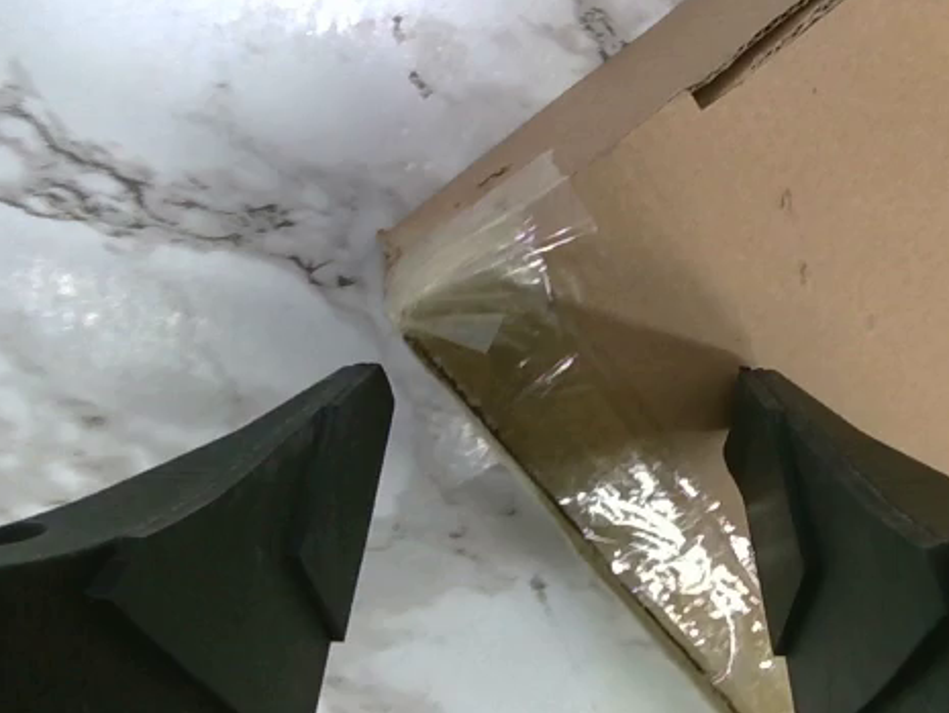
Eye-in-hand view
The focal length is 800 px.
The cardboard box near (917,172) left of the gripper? No
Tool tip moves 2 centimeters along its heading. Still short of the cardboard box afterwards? Yes
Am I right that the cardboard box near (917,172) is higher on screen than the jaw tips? Yes
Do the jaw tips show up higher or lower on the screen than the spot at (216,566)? Higher
